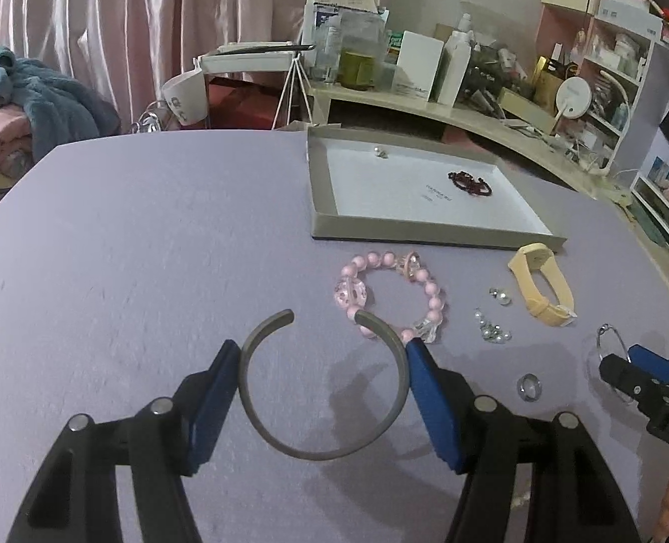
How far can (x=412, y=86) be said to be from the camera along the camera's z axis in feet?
2.295

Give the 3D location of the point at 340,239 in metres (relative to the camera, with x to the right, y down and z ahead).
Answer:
(0.005, -0.028, 0.260)

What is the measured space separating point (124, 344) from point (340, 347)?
14.5cm

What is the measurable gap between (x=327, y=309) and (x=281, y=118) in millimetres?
575

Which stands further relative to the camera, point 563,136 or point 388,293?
point 563,136

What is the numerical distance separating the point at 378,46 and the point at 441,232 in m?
0.658

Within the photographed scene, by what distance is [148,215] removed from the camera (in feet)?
0.818

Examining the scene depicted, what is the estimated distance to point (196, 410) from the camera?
7.0 cm

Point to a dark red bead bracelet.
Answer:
(468, 183)

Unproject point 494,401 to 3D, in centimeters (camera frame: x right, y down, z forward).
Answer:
(4.6, 3.7, 7.3)

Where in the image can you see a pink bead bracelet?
(393, 263)

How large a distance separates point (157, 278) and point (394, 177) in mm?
277

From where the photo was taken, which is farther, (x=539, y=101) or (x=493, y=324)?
(x=539, y=101)

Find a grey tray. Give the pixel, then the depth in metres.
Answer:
[425,233], 0.259 metres

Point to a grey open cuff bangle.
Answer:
(275, 437)

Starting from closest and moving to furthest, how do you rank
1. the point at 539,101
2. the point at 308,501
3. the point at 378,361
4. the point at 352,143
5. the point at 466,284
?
the point at 308,501, the point at 378,361, the point at 466,284, the point at 352,143, the point at 539,101

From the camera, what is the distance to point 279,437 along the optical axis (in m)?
0.147

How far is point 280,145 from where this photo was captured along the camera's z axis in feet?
1.215

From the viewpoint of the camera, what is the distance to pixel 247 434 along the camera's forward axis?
0.475 ft

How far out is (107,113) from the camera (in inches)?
29.67

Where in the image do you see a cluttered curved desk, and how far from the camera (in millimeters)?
(475, 113), 774 millimeters

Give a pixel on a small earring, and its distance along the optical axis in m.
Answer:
(380, 152), 0.379 m

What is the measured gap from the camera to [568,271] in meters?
0.287
